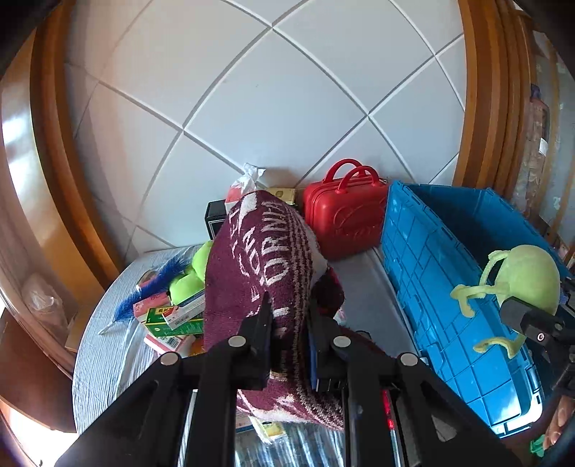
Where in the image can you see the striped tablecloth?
(104,356)

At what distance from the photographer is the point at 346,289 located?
612 mm

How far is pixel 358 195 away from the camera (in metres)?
0.59

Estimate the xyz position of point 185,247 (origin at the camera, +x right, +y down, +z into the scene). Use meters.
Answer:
(-0.403, 0.017, 0.815)

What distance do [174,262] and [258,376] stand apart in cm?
53.5

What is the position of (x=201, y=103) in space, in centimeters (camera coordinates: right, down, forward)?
(-25.8, -42.0, 52.8)

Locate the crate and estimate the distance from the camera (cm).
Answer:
(431, 273), 33.8 cm

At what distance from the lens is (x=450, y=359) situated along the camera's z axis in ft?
0.84

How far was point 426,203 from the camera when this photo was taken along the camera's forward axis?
50.9cm

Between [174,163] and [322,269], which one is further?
[174,163]

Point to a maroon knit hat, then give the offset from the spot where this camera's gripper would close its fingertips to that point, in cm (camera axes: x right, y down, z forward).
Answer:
(262, 266), offset (-1.3, -2.3, -1.4)

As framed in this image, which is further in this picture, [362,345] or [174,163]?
[174,163]

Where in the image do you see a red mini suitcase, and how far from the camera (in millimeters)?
(345, 223), 612 millimeters

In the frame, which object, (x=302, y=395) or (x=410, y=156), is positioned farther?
(x=410, y=156)

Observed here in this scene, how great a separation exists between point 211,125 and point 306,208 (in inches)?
15.37

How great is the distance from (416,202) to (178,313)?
22.00 inches

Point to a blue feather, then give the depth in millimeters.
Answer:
(158,284), 510 millimeters

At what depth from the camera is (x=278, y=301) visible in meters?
0.10

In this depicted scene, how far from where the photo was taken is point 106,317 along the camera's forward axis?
532 millimetres

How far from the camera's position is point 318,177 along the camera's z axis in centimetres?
73.4

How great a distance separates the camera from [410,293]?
0.42m

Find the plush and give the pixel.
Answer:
[525, 280]

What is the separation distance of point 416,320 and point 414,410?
0.43 meters
